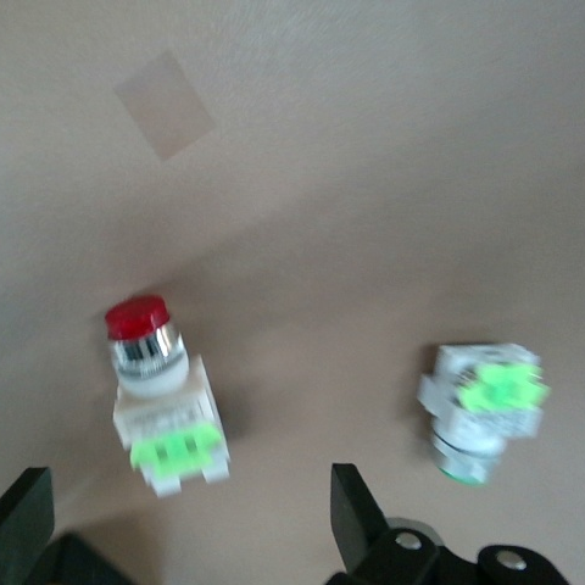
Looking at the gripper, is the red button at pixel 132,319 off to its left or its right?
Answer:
From what I can see, left.
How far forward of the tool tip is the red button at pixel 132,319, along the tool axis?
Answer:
Estimated 0.009 metres.
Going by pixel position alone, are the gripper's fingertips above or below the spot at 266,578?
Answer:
The gripper's fingertips appear above the spot at 266,578 in the picture.
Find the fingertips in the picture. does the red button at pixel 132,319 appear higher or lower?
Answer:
In the picture, the red button at pixel 132,319 appears higher than the fingertips.
